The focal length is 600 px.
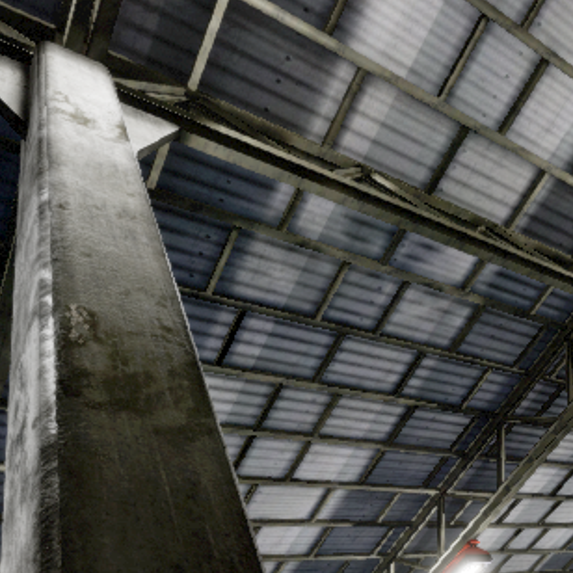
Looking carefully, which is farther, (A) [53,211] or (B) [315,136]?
(B) [315,136]

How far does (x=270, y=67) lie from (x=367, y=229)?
2.09 meters

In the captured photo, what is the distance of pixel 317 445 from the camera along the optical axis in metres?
8.77

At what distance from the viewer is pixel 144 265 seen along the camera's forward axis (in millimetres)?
2110

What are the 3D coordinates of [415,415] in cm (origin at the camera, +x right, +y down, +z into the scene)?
(208, 208, 910)

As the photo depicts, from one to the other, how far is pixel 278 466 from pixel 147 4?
612cm

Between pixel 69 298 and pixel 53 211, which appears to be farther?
pixel 53 211

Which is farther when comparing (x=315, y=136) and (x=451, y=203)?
(x=451, y=203)

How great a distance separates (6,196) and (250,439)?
427 cm

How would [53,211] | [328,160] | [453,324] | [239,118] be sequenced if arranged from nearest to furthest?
[53,211], [239,118], [328,160], [453,324]

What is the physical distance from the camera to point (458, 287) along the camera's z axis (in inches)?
311

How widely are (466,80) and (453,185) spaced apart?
1.15 m

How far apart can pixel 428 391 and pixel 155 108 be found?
6.06 metres

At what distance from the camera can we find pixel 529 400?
9.82 metres

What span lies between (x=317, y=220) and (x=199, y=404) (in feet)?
17.4

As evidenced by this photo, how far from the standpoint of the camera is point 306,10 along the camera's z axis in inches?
221

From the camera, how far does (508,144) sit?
6.85 m

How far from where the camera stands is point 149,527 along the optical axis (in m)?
1.16

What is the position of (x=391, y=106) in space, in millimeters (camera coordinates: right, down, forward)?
(1113, -1795, 6300)

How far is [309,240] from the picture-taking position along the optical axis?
22.2ft

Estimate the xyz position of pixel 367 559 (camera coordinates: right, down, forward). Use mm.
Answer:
(1608, 5393, 11041)

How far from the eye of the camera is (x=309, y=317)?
7384 mm

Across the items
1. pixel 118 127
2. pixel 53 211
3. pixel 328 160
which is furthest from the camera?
pixel 328 160
